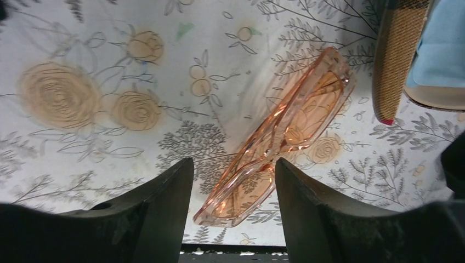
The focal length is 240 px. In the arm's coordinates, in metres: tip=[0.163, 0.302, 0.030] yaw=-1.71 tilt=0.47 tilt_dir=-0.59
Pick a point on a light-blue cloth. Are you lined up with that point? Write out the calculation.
Light-blue cloth: pixel (438, 65)
Going straight down, the gripper lands at: (225, 143)
Offset right in the image ≈ 0.151 m
Offset up in the image ≈ 0.051 m
Image right, in the arm's axes = (cos(yaw), sin(yaw)) = (cos(-1.71), sin(-1.71)) = (-0.139, -0.990)
Image up, in the arm's axes = (-sin(yaw), cos(yaw)) = (0.990, -0.139)
Move = offset right × image right + offset up × image up = 0.151 × (-0.139, -0.990) + 0.051 × (0.990, -0.139) = (0.030, -0.157) m
Goal = tip + move = (0.163, 0.302) + (0.030, -0.157) = (0.193, 0.145) m
Length of the move = √(0.030² + (-0.157)²) = 0.160 m
Lined up (within 0.02 m)? 0.160 ≥ 0.02, so no
